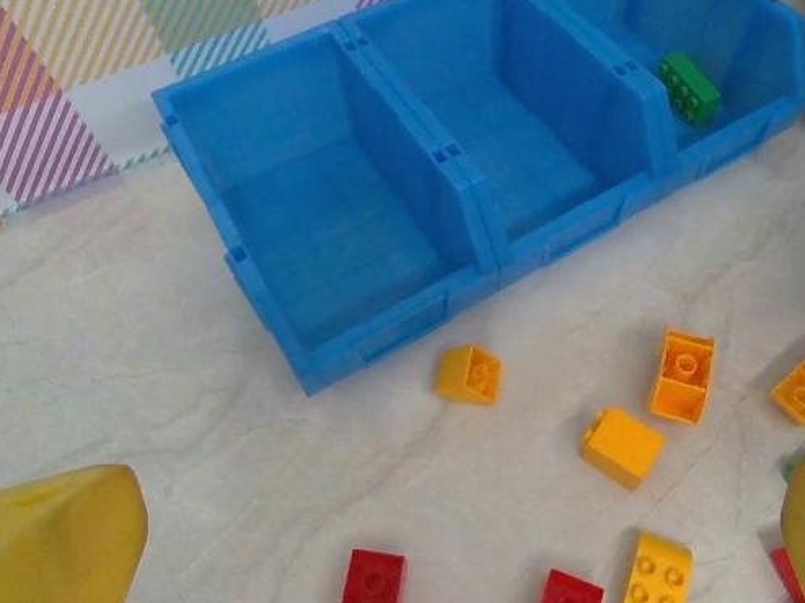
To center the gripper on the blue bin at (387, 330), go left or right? left
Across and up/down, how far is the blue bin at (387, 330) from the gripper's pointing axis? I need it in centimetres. left: 4.6cm, then down: 15.6cm
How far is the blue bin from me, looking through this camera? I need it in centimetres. 42.4cm
